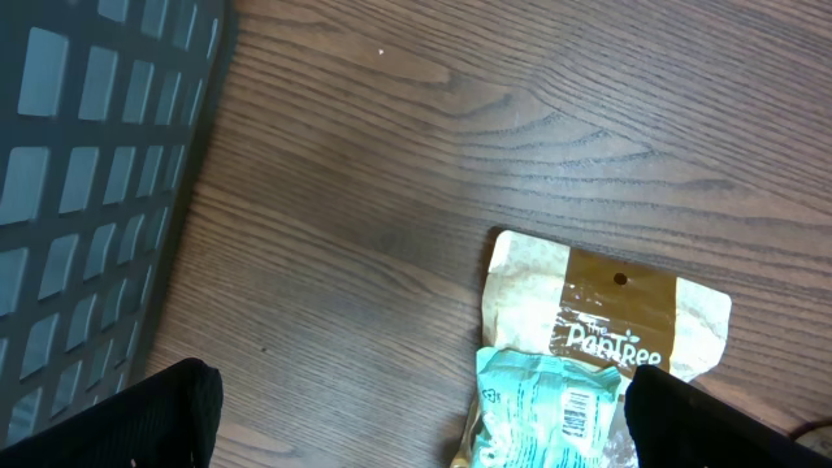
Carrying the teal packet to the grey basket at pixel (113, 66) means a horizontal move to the left in the frame.
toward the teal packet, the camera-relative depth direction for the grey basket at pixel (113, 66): farther
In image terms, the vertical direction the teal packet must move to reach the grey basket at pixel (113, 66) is up.
